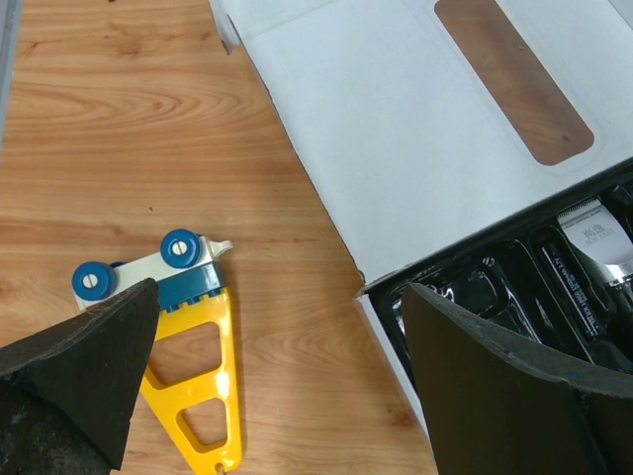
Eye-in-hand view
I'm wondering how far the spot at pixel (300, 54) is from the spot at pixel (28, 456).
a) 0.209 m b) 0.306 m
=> b
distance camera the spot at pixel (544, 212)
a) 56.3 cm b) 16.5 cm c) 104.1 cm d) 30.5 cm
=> d
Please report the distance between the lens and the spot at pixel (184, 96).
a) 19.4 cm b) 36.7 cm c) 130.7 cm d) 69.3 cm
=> b
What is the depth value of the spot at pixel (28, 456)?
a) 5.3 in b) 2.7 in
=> b
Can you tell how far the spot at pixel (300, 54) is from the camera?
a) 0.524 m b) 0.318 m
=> b
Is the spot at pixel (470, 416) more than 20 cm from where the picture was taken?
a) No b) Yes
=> a
